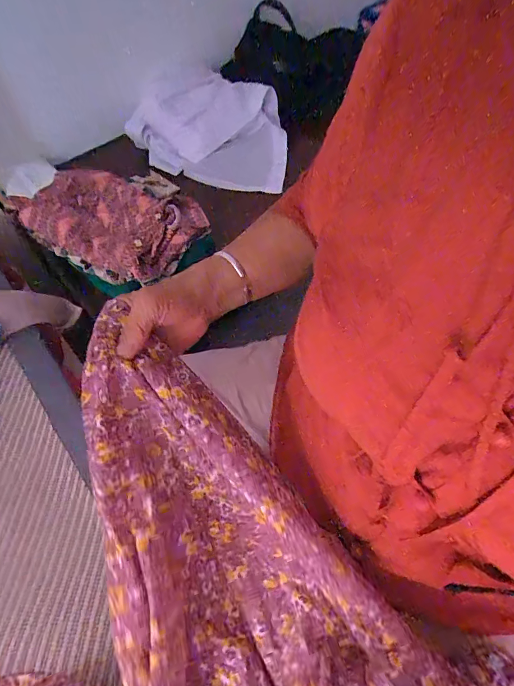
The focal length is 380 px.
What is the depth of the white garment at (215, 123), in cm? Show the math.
Opposite edges: (125, 123), (286, 170)
True size ~ 33.2 cm
Size in the image = sqrt((286 - 125)**2 + (170 - 123)**2) = 168 px
Distance from the camera = focal length * true size / size in the image = 380 * 33.2 / 168 = 75.1 cm
